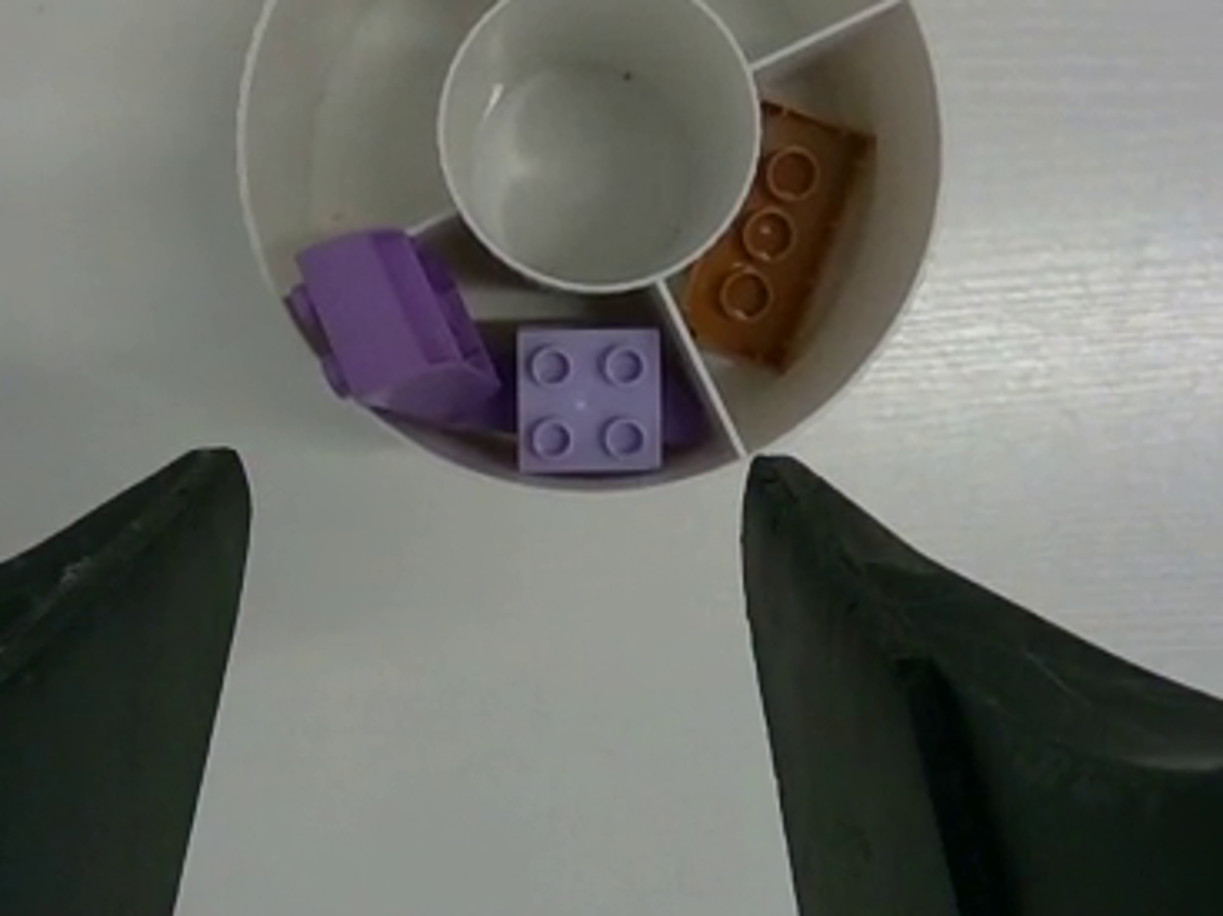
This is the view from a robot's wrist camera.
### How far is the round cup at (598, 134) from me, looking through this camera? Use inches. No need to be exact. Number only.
13

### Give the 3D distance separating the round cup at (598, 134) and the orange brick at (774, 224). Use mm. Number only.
52

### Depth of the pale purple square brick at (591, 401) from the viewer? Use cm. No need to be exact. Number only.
28

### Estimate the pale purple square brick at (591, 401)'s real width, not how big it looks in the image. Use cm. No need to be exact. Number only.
3

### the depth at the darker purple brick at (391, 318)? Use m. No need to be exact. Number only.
0.25

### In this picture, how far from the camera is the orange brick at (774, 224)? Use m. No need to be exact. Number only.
0.32

